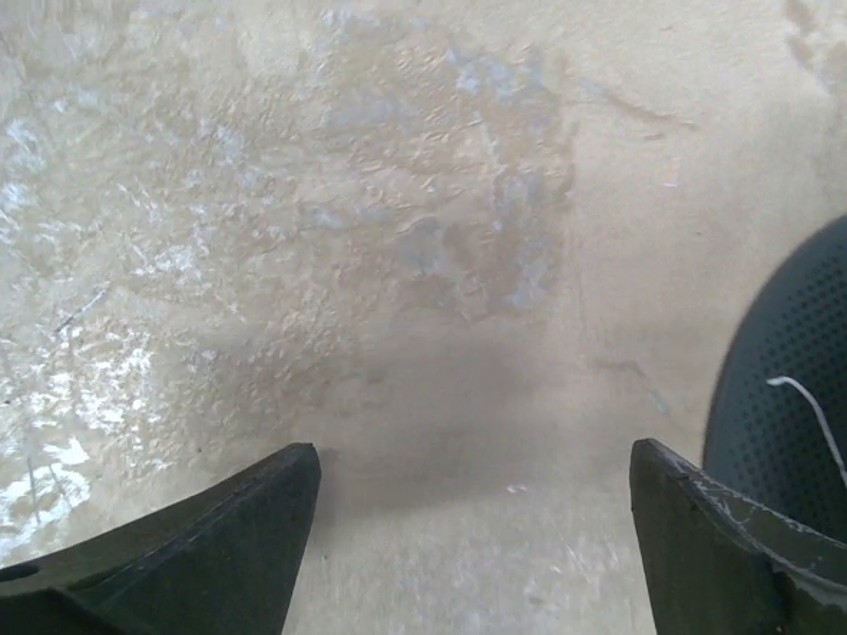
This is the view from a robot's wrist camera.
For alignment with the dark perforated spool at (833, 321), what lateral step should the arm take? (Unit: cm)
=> 11.7 centimeters to the right
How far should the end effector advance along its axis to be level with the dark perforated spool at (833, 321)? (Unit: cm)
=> 6.4 centimeters
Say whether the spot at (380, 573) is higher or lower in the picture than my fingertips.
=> lower
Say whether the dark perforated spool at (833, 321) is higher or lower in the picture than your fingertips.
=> higher
